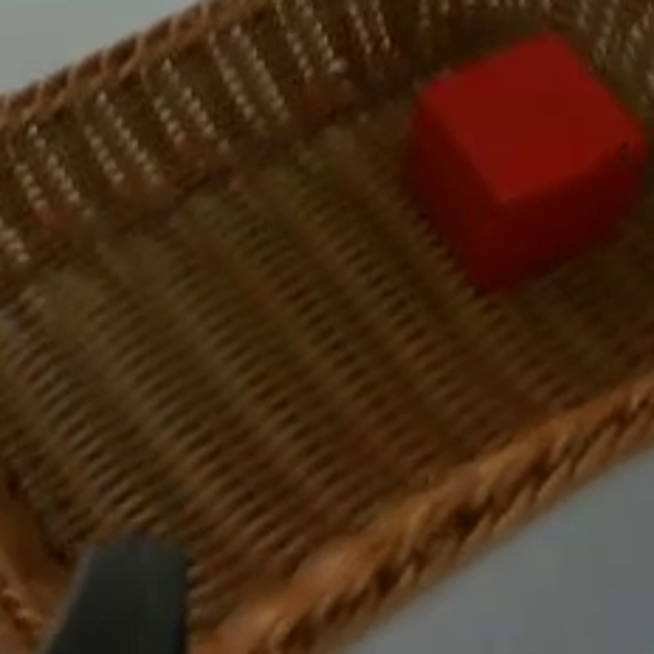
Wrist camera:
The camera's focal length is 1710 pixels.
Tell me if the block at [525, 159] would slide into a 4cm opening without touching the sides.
no
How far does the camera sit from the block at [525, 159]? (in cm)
49.1cm
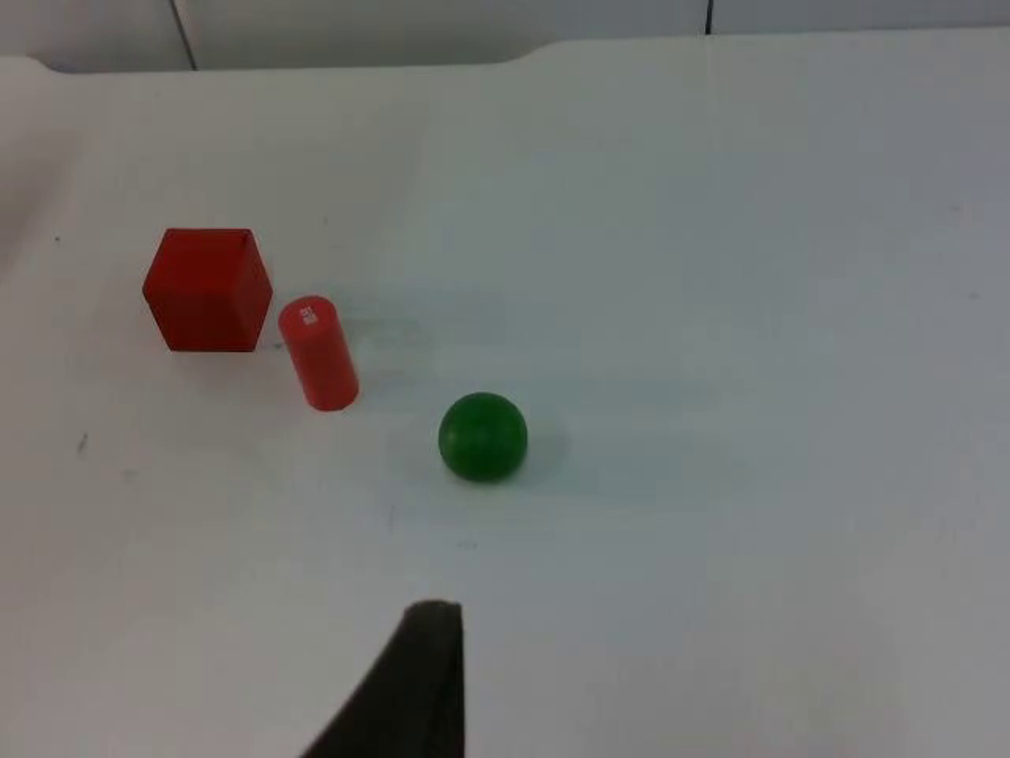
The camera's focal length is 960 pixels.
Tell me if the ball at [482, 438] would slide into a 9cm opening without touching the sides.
yes
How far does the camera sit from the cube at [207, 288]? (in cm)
50.5cm
